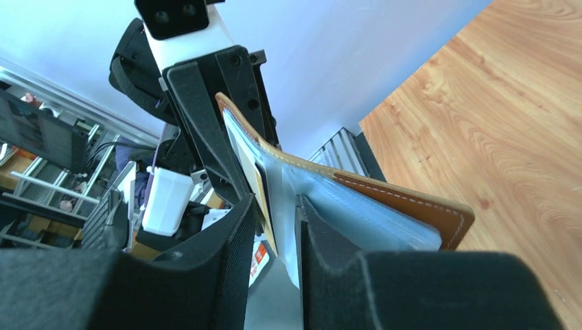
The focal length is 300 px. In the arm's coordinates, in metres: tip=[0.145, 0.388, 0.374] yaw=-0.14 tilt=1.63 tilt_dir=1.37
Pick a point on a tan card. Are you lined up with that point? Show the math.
Tan card: at (262, 206)
Where the gripper would land, going straight down: below the picture
Error right in the picture ~ -0.016 m
Error up in the picture ~ 0.008 m
Picture right, in the arm's axes = (cos(yaw), sin(yaw)) = (cos(-0.14), sin(-0.14)) = (0.990, -0.140)
Picture up, in the arm's axes = (-sin(yaw), cos(yaw)) = (0.140, 0.990)
Move = error right * picture right + error up * picture up = -0.016 * (0.990, -0.140) + 0.008 * (0.140, 0.990) = (-0.015, 0.010) m
Target = tip + move = (0.145, 0.388) + (-0.015, 0.010) = (0.130, 0.398) m
Length of the move = sqrt((-0.015)**2 + 0.010**2) = 0.018 m
Lined up (within 0.02 m)? 0.018 < 0.02, so yes
